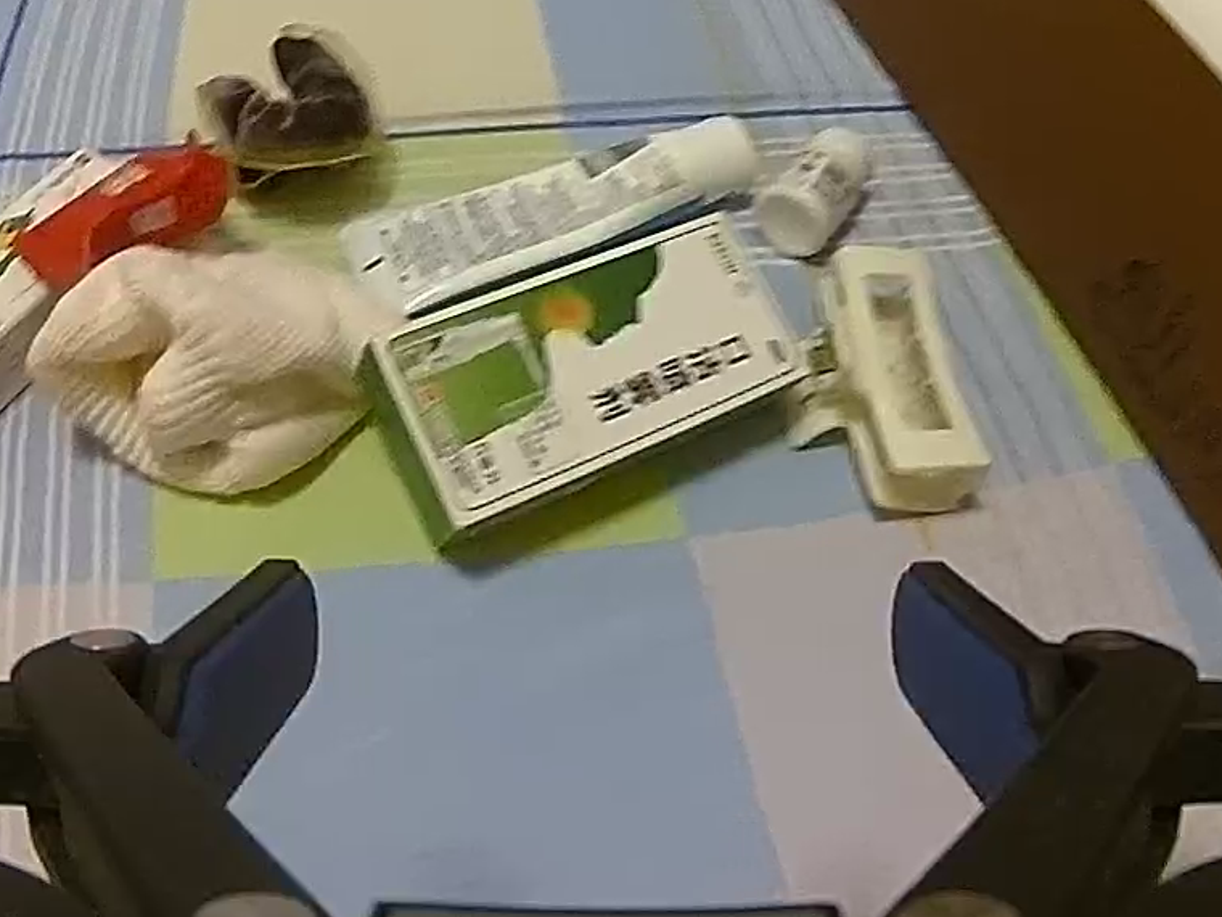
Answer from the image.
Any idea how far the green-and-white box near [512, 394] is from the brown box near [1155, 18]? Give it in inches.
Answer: around 8.5 in
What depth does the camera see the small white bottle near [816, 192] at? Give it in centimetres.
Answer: around 39.1 cm
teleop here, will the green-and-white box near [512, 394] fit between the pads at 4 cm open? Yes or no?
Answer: no
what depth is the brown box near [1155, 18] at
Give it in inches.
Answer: around 12.8 in
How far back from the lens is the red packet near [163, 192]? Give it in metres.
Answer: around 0.321 m
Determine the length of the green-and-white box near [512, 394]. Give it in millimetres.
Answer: around 114 mm
